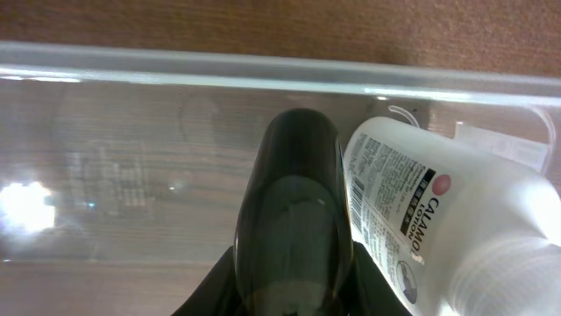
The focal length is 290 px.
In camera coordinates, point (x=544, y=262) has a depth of 63 mm.
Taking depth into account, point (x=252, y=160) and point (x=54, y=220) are 125 mm apart.
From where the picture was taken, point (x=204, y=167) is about 166 mm away.
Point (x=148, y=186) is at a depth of 167 mm.
